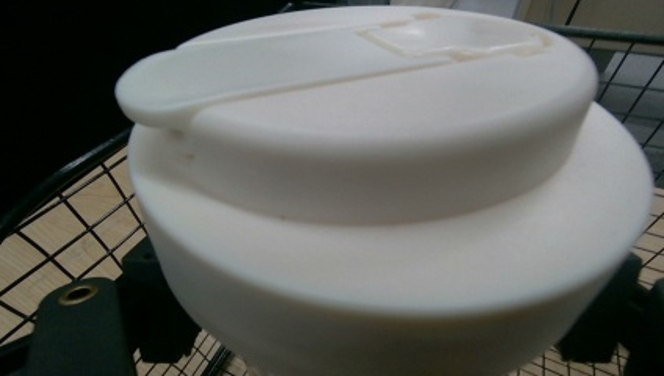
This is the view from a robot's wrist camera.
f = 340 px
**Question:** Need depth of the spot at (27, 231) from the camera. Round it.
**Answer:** 0.30 m

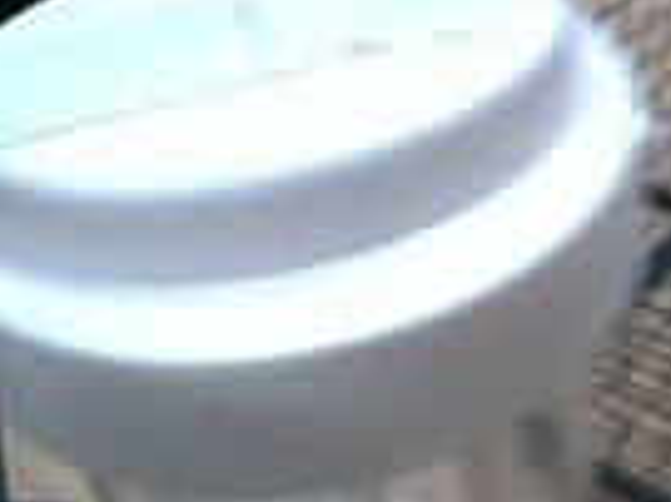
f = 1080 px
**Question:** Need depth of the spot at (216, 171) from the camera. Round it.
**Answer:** 0.11 m

